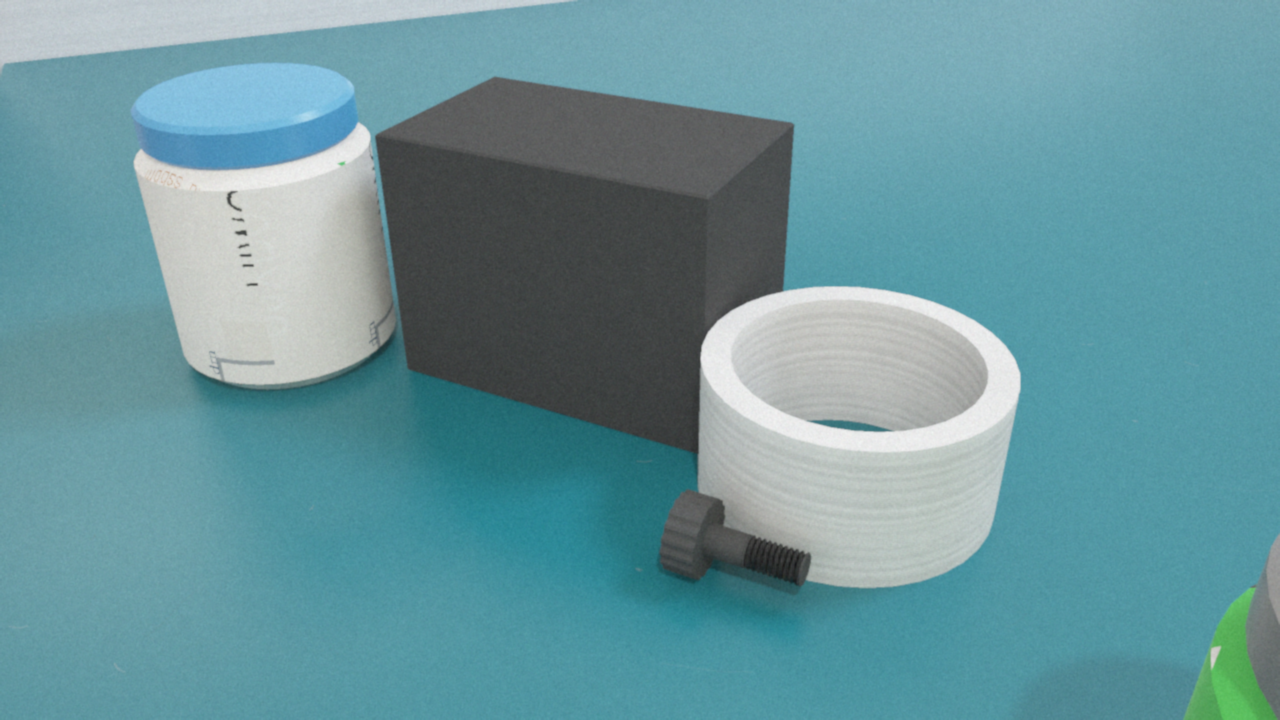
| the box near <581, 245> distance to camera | 0.350 metres |
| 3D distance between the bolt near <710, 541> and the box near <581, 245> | 0.104 metres |
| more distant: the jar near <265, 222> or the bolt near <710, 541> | the jar |
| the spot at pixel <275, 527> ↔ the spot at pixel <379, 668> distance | 0.072 metres |
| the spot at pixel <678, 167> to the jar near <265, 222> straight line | 0.141 metres |
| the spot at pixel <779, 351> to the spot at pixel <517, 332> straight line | 0.091 metres |
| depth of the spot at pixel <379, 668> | 0.290 metres |
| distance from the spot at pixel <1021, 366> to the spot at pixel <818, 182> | 0.190 metres |
